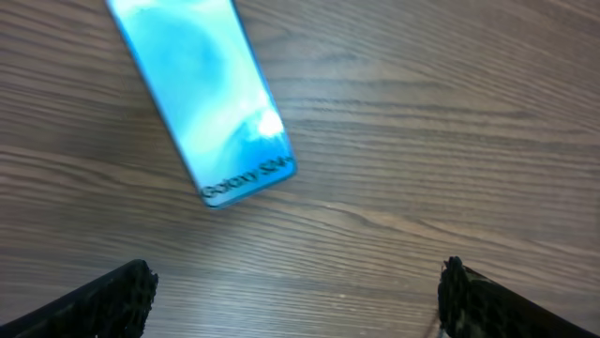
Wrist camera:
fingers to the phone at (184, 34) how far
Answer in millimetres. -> 177
